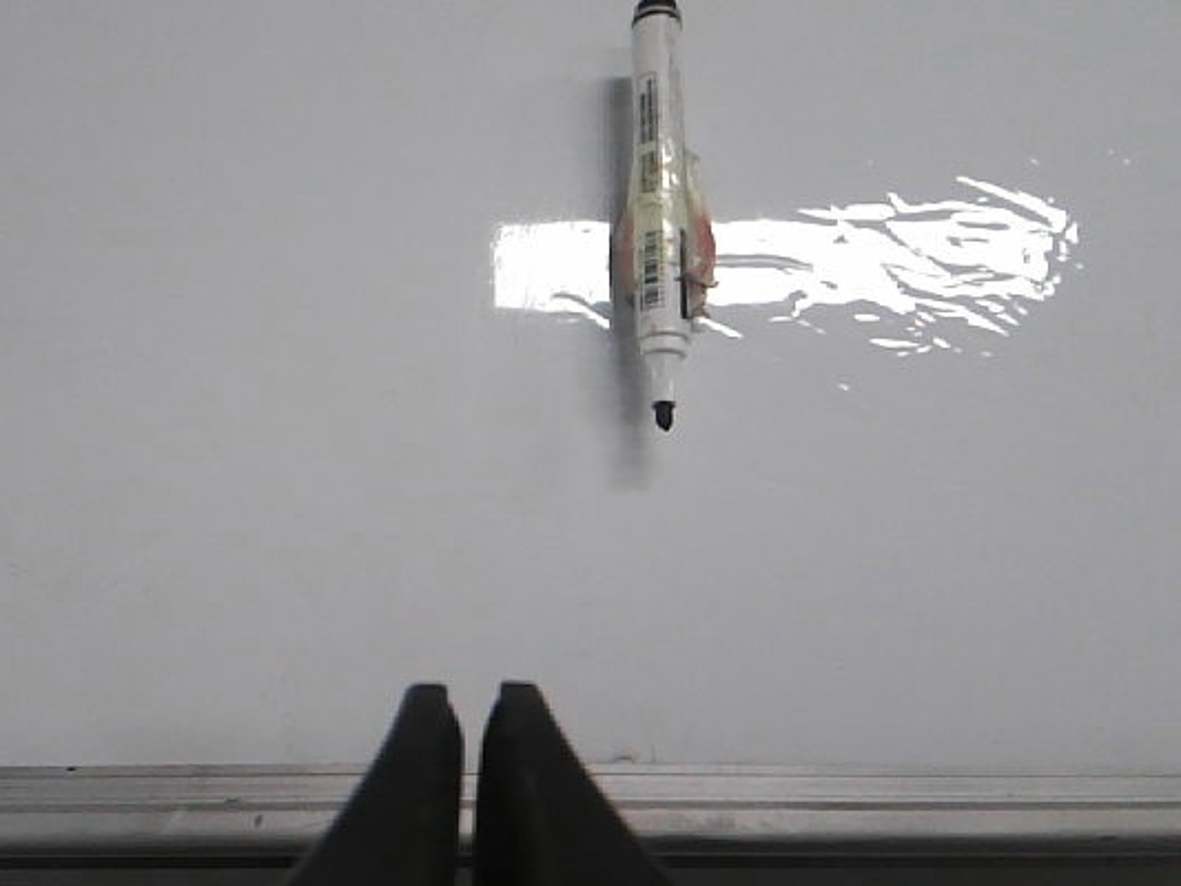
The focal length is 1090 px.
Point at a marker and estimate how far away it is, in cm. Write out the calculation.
Pixel: (661, 235)
Edges: (623, 212), (707, 212)
Apparent size = 707 - 623 = 84 px
Real size ≈ 2.6 cm
Depth = focal length * real size / apparent size = 1090 * 2.6 / 84 = 33.7 cm
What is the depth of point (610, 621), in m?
0.298
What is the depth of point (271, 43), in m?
0.349
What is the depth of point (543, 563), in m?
0.302
